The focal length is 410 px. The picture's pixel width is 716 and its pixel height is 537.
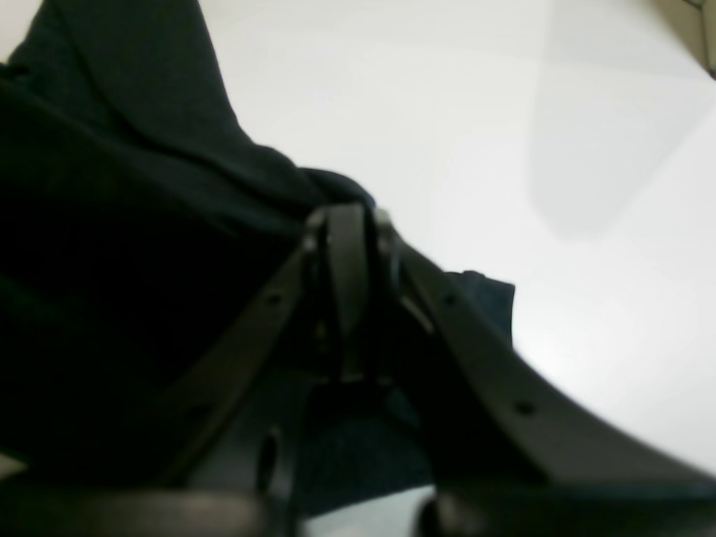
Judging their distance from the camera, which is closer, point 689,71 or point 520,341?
point 520,341

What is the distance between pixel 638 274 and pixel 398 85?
20.2cm

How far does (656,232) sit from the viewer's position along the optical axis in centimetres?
28.0

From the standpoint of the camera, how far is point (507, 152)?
27.7 cm

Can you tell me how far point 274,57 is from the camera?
262mm

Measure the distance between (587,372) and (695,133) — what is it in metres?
0.249

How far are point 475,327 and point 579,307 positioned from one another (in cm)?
20.3

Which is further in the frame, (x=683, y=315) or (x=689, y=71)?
(x=689, y=71)

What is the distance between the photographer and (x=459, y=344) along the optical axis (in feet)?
0.231

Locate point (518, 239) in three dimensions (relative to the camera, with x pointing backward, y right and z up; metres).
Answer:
(-0.252, 0.100, 0.018)

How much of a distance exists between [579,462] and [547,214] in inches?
9.61

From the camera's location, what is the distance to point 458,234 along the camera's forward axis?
0.243 metres

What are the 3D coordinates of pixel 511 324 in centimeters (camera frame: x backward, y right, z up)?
(-22.8, 8.6, -3.1)

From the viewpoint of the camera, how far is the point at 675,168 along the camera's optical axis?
309mm

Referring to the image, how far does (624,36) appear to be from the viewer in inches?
14.14

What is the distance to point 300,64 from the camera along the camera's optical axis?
0.265 m

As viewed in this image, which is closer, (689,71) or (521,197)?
(521,197)

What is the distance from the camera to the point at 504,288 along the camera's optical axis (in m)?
0.234

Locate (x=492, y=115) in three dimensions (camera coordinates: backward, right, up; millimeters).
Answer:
(-286, 95, 108)

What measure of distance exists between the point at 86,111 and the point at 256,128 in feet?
0.273

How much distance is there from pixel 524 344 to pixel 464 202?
0.092 meters
